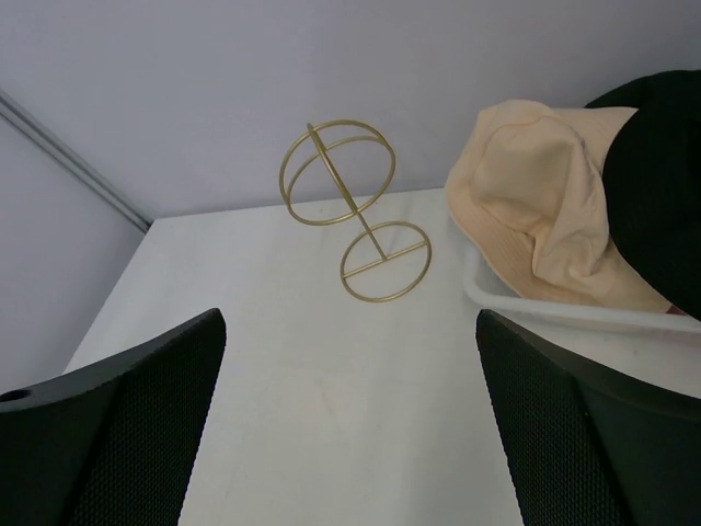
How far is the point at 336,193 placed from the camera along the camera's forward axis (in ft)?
2.559

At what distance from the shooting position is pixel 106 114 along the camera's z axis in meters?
0.750

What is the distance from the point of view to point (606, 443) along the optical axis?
0.074 m

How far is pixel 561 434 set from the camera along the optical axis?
9.0 centimetres

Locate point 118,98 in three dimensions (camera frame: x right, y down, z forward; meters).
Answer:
(-0.386, -0.275, 0.711)

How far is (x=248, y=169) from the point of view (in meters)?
0.783

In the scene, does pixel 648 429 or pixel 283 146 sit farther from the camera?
pixel 283 146

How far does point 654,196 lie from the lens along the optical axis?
0.353 metres

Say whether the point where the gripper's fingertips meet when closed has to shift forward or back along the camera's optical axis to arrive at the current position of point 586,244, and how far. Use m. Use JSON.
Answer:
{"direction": "forward", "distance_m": 0.232}

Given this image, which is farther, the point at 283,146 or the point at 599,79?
the point at 283,146

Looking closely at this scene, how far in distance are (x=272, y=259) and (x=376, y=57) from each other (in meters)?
0.379

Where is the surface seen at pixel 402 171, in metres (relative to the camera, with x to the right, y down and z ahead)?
(0.081, -0.149, 0.697)

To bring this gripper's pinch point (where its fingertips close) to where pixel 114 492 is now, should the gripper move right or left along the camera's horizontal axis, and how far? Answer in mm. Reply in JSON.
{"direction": "left", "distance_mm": 45}

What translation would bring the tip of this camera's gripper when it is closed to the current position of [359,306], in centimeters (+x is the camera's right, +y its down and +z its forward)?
(1.2, 4.4, 48.1)

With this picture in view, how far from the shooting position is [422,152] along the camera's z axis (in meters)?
0.654

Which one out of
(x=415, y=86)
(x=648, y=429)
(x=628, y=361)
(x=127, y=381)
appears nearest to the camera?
(x=648, y=429)

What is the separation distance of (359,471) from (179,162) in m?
0.634

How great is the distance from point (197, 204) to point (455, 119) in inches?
22.59

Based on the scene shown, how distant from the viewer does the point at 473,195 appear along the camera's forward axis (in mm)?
474

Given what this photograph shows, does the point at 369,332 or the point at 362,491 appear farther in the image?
the point at 369,332

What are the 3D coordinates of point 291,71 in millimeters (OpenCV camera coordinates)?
(-82, -264, 592)

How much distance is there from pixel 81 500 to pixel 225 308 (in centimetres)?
68.8

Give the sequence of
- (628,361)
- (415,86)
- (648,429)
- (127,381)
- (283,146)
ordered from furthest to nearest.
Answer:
(283,146), (415,86), (628,361), (127,381), (648,429)

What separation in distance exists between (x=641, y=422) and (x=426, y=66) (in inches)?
21.56

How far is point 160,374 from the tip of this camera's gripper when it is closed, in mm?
66

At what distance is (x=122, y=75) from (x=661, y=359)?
81.5 cm

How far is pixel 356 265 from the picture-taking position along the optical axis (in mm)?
680
